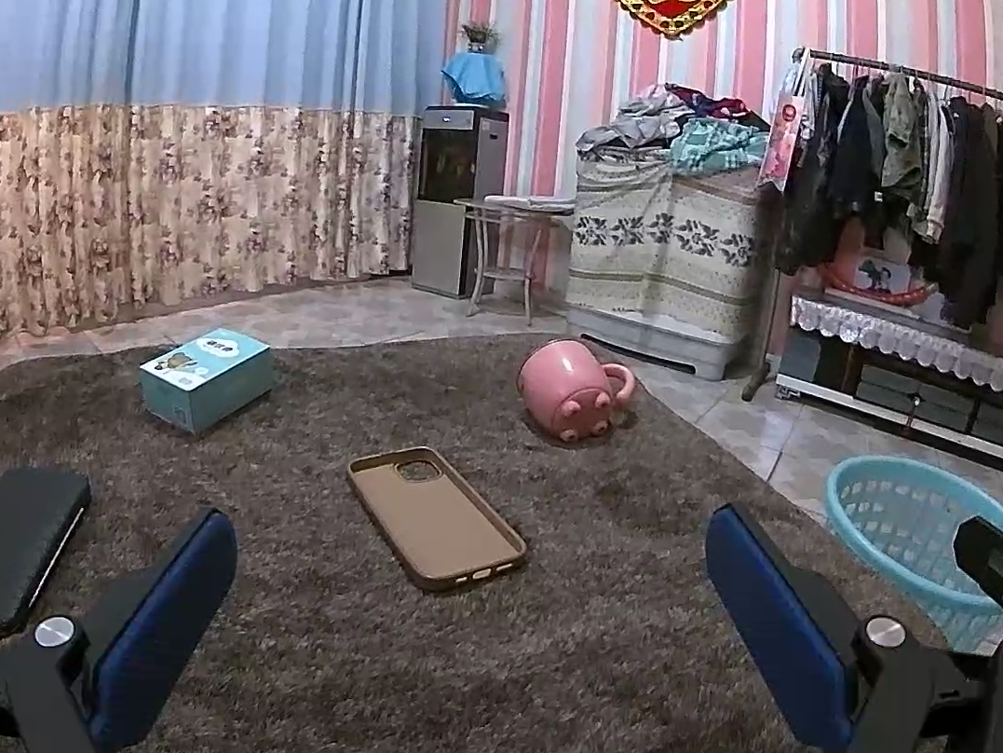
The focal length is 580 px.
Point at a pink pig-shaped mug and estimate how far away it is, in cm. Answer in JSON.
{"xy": [568, 394], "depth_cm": 48.2}
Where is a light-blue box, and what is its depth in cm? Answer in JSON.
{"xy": [216, 374], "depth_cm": 45.6}
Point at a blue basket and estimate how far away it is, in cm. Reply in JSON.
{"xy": [899, 513], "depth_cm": 47.9}
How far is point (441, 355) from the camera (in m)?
0.630
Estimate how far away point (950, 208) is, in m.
1.365
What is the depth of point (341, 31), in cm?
258.2
